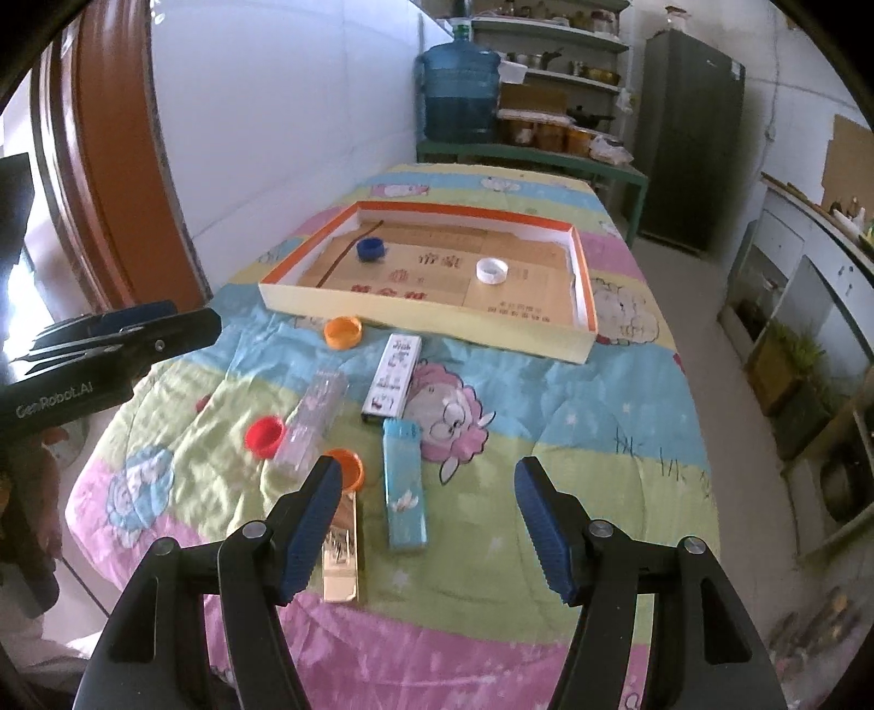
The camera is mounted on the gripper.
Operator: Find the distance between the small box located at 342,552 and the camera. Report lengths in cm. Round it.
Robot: Roughly 14 centimeters.
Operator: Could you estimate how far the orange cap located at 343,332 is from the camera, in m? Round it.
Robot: It's 0.27 meters away.
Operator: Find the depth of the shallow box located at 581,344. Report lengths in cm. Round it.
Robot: 23 centimeters or so.
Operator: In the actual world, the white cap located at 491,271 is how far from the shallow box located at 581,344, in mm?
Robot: The distance is about 132 millimeters.
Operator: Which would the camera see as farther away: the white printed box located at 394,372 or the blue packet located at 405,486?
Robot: The white printed box sits farther back.
